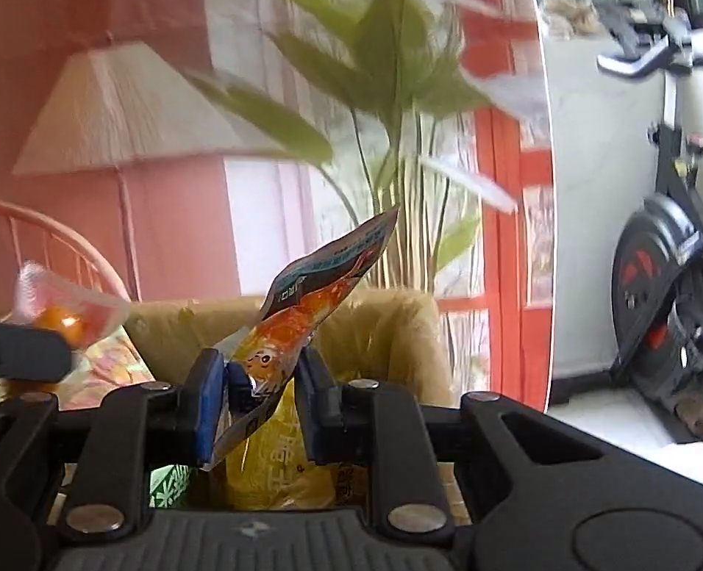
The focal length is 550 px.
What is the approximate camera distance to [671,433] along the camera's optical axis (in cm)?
120.9

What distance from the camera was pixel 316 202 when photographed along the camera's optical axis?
57.1 centimetres

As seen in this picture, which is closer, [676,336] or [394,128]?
[394,128]

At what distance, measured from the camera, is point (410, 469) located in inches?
2.84

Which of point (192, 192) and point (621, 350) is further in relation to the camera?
point (621, 350)

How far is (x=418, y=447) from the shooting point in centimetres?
7.8

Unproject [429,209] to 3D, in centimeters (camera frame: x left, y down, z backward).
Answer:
(-8.7, -8.2, -59.5)

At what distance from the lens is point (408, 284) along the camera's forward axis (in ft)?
1.997

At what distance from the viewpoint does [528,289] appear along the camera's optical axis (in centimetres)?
66.1

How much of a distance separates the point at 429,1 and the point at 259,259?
0.337 meters

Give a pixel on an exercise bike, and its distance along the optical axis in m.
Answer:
(679, 237), 1.086 m

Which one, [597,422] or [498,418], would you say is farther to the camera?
[597,422]

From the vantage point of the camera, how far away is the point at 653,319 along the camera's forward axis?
47.73 inches

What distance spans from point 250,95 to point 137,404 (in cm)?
48.7

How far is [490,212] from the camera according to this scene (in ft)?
2.038

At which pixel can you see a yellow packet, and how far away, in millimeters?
(282, 465), 295 millimeters

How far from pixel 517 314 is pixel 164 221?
1.411ft

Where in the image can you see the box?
(400,325)

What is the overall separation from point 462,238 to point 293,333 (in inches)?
19.53

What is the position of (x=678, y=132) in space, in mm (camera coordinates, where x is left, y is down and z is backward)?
(-764, -317, -1062)
